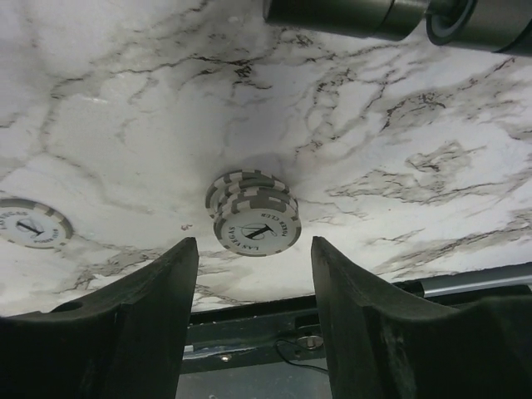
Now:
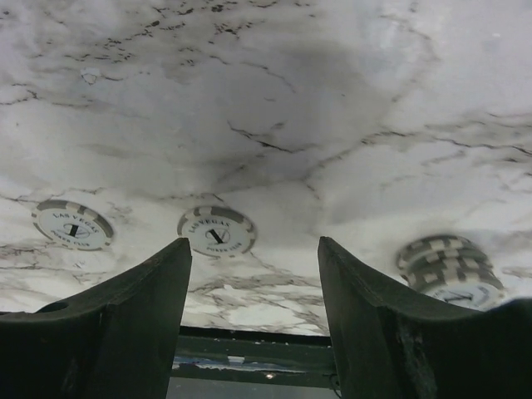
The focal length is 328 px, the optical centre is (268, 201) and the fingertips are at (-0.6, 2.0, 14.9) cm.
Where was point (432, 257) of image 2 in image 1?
[233, 186]
